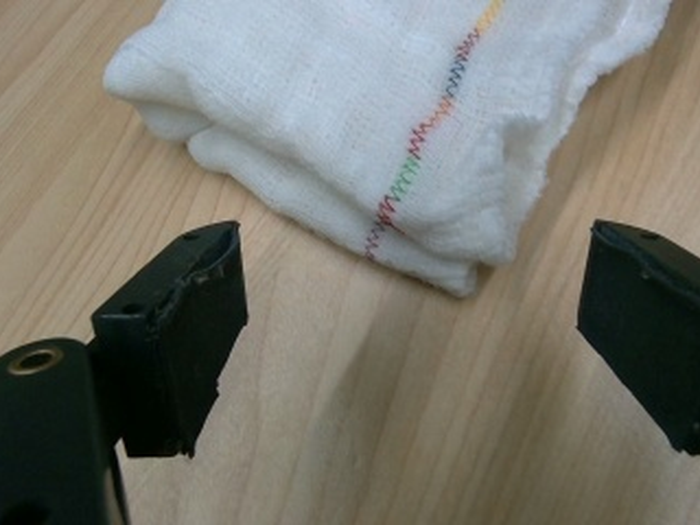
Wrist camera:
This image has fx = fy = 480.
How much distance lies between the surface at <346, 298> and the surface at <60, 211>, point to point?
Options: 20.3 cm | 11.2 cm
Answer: 11.2 cm
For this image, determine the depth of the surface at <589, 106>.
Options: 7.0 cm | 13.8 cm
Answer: 13.8 cm
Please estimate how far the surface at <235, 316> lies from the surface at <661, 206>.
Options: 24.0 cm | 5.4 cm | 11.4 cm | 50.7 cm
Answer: 11.4 cm
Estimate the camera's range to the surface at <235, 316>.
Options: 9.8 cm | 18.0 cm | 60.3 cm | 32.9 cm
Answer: 9.8 cm
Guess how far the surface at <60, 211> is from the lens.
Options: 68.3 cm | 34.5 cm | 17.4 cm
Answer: 17.4 cm
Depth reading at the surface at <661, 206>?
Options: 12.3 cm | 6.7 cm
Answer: 12.3 cm
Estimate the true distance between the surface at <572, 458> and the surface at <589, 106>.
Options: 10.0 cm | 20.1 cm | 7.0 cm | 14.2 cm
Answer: 10.0 cm
